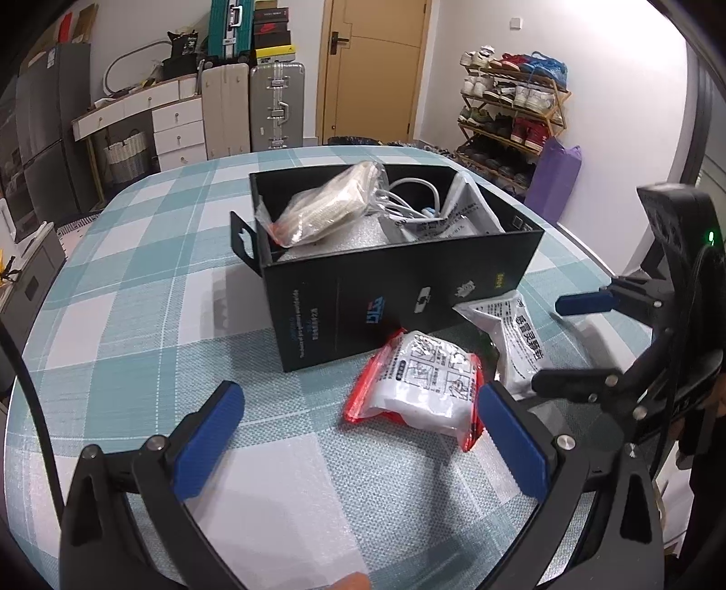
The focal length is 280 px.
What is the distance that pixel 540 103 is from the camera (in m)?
0.887

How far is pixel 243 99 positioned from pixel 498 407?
1.889 m

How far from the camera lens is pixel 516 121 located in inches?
43.01

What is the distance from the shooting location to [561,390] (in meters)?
0.118

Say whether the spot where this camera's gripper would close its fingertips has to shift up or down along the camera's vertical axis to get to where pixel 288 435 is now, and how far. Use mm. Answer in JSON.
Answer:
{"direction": "down", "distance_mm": 31}

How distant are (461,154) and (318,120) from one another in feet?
3.961

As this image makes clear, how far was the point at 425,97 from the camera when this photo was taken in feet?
6.562

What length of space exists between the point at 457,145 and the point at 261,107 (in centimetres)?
148.8

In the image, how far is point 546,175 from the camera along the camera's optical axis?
1.025m

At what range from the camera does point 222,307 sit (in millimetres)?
179

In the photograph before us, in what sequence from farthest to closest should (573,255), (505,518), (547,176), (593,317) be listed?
(547,176) > (573,255) > (593,317) > (505,518)

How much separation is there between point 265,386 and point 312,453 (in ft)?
0.149

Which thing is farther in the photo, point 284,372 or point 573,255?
point 573,255

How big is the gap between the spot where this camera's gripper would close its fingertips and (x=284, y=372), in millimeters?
47

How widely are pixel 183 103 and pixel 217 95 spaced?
0.747 feet

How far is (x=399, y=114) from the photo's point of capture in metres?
2.101

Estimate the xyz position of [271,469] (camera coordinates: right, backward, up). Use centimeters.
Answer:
(-4.2, -10.9, -7.9)

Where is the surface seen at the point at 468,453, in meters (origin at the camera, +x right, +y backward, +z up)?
(0.056, -0.122, -0.079)

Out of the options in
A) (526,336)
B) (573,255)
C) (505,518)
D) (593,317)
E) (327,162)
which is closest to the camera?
(505,518)

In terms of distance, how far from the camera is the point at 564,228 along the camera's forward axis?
1229 mm

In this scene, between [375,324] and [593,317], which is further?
[593,317]

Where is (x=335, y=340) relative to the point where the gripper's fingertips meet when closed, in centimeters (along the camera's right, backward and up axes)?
(-1.3, -1.4, 1.5)

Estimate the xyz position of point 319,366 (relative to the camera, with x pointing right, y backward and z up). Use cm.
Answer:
(-2.4, -15.5, -3.7)

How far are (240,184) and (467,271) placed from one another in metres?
0.338

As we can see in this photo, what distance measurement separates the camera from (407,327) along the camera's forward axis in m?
0.162

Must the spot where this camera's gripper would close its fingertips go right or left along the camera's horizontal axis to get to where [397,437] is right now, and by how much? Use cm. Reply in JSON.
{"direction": "right", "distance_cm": 1.9}

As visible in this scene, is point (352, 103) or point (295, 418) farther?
point (352, 103)
